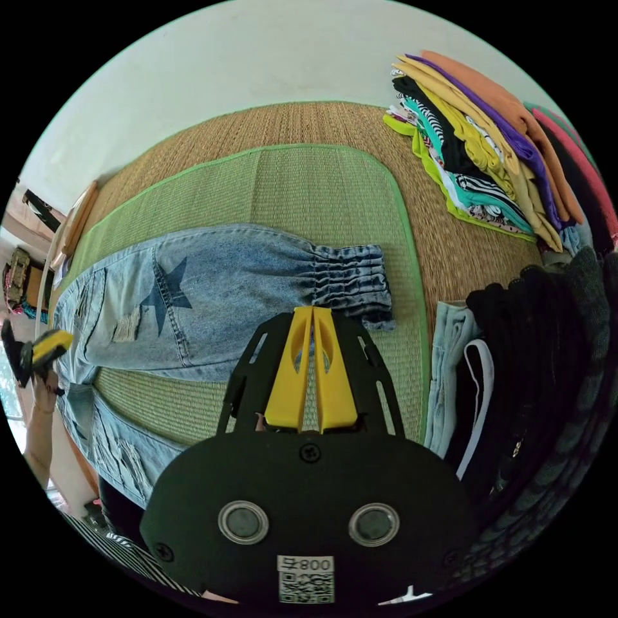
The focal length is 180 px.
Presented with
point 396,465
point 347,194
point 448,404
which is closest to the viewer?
point 396,465

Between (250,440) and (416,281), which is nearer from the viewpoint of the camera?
(250,440)

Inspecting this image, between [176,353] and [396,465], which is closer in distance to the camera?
[396,465]

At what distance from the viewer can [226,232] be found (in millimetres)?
214

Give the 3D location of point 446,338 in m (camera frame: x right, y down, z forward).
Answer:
(0.155, 0.029, 0.174)

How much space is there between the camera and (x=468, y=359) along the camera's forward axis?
13.5 centimetres

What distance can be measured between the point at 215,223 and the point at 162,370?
0.230 m

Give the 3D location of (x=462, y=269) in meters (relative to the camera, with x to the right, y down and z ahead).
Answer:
(0.226, -0.066, 0.211)

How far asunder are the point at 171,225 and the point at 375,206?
0.340m

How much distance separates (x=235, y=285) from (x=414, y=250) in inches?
9.41

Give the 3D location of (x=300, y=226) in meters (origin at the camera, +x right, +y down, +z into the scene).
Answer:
(-0.015, -0.116, 0.225)

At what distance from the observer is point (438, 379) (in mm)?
180

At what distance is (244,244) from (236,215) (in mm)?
68

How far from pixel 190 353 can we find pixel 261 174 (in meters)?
0.296

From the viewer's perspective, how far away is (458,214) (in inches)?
8.52

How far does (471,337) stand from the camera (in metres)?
0.144

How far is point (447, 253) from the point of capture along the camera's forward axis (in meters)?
0.215

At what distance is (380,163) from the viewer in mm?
241

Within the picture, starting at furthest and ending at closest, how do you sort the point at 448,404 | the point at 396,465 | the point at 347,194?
the point at 347,194, the point at 448,404, the point at 396,465

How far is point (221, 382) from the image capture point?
0.203 metres

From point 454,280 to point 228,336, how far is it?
1.026 ft

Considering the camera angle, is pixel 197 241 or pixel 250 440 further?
pixel 197 241

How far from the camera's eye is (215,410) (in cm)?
20.0
